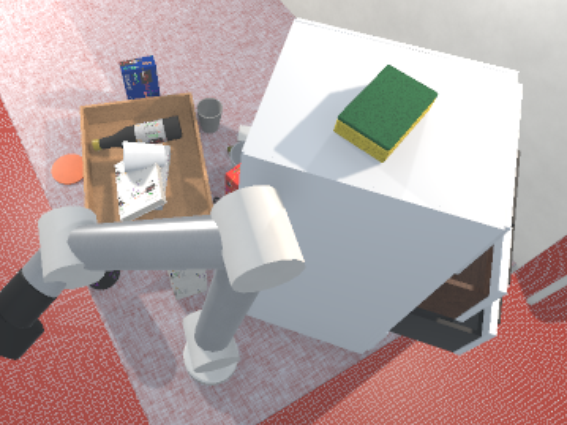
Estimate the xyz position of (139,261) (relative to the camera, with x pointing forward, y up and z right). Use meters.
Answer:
(0.642, -0.064, -0.190)

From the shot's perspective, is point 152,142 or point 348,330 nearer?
point 348,330

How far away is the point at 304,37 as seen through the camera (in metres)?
0.710

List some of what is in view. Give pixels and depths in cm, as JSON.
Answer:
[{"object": "bottle", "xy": [142, 133], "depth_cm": 124.8}, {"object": "box", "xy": [139, 78], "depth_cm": 126.0}, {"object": "book", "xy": [139, 190], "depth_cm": 118.5}]

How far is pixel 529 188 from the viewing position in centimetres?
115.5

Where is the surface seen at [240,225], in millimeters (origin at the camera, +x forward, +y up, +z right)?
(564, -14, -50)

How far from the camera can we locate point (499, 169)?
2.089 ft

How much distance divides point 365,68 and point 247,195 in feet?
0.841

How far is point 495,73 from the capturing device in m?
0.713

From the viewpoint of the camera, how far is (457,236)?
0.633m

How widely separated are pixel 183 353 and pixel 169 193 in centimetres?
41.5

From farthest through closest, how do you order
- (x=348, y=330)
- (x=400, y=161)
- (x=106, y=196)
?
1. (x=106, y=196)
2. (x=348, y=330)
3. (x=400, y=161)

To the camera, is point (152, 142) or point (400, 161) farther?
point (152, 142)

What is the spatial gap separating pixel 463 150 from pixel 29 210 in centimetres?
181.7

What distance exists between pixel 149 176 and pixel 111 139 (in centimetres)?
16.4

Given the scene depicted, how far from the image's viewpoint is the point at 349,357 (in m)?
1.130

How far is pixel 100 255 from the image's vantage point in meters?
0.666

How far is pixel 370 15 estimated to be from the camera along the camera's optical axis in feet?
4.353
